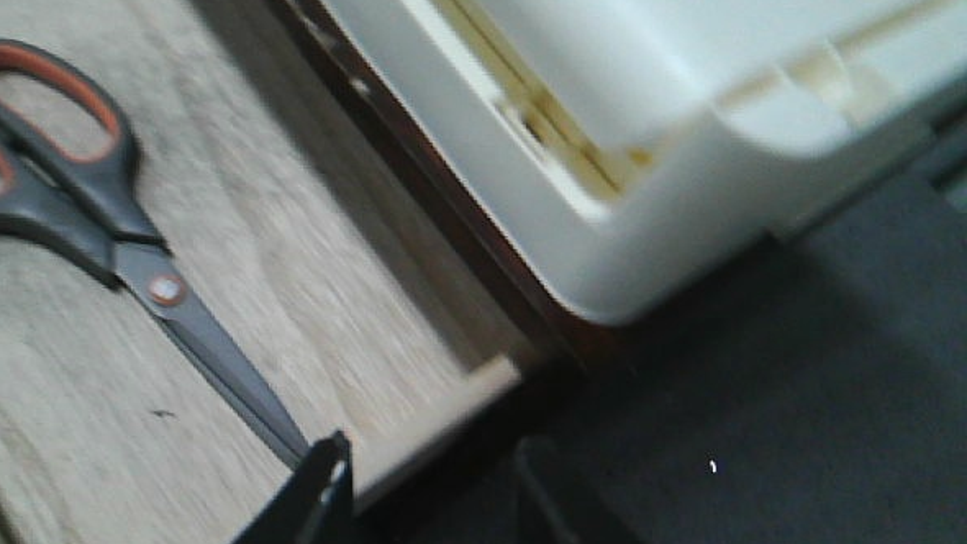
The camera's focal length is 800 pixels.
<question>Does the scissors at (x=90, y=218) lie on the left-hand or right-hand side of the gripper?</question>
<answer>Left for the scissors at (x=90, y=218).</answer>
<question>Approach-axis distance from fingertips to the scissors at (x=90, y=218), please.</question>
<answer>Approx. 6.3 inches.</answer>
